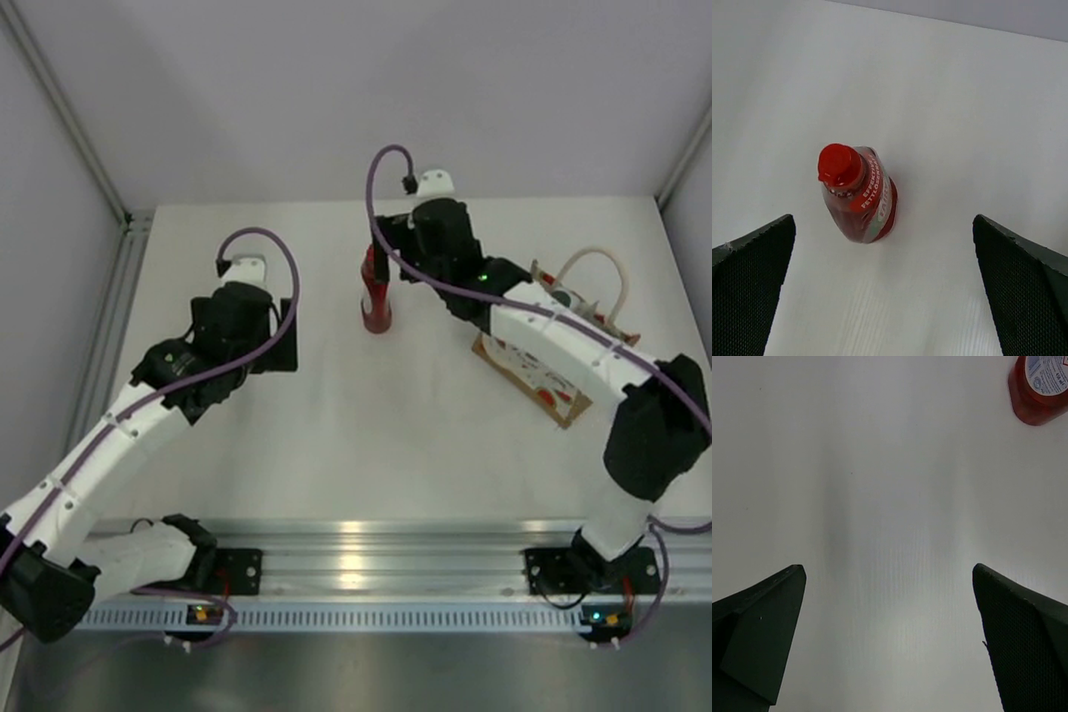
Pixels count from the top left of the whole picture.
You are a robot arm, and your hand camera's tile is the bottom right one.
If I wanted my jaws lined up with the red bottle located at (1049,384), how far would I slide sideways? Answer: 15.5 centimeters right
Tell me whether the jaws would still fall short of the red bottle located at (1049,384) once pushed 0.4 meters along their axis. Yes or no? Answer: no
